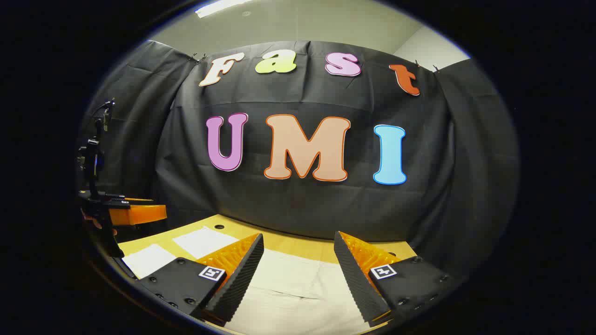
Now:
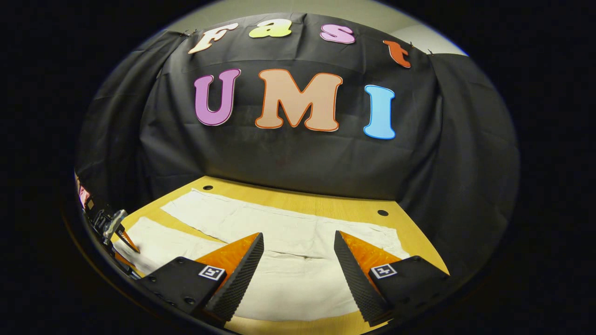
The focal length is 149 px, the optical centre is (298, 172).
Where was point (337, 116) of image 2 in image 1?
[345, 164]
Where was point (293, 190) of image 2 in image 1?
[302, 235]
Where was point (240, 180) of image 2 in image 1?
[251, 222]
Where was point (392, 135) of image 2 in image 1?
[403, 179]
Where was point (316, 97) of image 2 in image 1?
[324, 145]
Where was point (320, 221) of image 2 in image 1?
[324, 266]
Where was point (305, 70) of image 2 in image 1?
[312, 114]
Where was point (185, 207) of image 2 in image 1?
[196, 244]
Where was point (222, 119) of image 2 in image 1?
[233, 166]
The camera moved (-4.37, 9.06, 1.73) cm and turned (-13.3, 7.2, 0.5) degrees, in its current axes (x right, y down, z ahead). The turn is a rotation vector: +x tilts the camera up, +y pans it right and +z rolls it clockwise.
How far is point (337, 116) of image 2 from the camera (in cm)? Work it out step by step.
In image 1: (345, 164)
Lens distortion: too large to triangulate
Depth by eye: about 57.5 cm
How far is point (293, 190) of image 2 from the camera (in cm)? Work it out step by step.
In image 1: (302, 235)
Lens distortion: too large to triangulate
Depth by eye: about 73.0 cm
